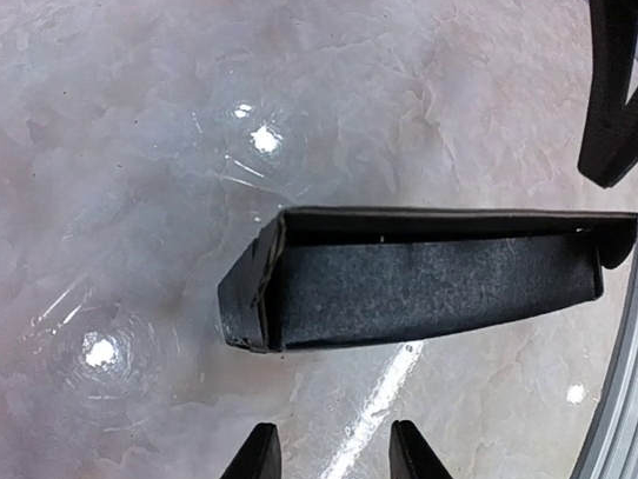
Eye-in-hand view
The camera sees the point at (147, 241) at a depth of 16.4 centimetres.
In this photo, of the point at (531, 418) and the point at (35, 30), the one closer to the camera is the point at (35, 30).
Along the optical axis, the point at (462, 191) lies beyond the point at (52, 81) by 6.1 centimetres.
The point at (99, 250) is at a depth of 15.6 centimetres.
